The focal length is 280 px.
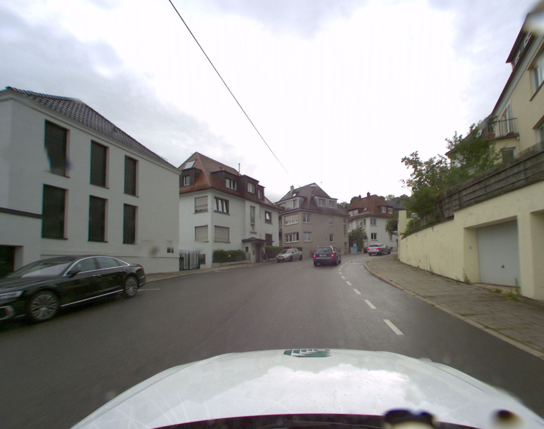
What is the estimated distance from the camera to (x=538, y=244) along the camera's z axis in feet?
20.6

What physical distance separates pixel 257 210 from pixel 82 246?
2243cm

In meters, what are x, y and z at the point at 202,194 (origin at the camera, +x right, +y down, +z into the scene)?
(-6.93, -1.93, 30.34)

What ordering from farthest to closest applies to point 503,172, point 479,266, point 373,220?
point 373,220
point 479,266
point 503,172

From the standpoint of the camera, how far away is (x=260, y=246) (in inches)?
1361

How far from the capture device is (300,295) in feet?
27.0

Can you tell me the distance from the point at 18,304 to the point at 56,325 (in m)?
0.85

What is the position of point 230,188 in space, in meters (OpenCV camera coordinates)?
(-4.52, -2.89, 33.85)

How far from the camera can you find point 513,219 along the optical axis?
24.5ft

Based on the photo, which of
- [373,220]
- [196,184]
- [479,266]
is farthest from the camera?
[373,220]

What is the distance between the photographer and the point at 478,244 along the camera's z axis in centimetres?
918

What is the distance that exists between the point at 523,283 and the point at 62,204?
18010 mm

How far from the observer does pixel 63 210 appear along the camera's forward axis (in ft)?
47.6

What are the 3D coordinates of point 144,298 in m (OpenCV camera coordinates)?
(-4.06, 2.72, 9.51)

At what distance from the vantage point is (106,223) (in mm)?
16431

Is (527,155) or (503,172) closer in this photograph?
(527,155)

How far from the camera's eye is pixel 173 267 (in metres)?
20.9

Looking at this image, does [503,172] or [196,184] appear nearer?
[503,172]

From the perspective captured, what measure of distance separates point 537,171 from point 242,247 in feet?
93.9

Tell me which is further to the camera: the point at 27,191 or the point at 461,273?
the point at 27,191

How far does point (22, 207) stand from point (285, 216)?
38.3 meters

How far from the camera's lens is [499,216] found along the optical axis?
7.56 metres

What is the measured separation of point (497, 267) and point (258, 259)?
90.4 feet
